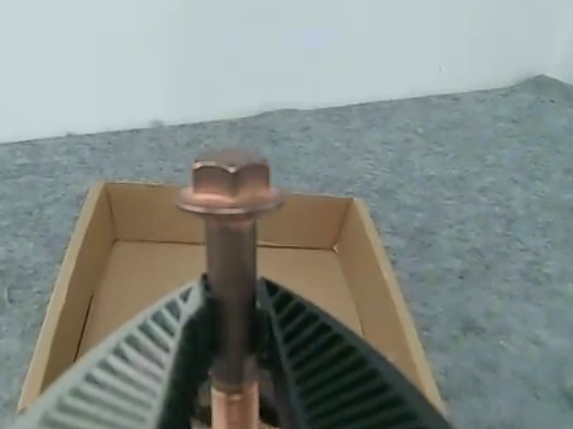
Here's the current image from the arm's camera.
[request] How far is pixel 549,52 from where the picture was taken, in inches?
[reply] Approximately 31.3in.
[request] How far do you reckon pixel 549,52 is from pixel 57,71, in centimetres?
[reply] Around 63.3cm.
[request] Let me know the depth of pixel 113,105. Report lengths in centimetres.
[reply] Estimated at 55.4cm.
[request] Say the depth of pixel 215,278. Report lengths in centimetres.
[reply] Looks like 11.8cm.
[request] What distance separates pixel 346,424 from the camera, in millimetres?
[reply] I'd say 84mm.
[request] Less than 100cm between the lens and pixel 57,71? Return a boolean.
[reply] true
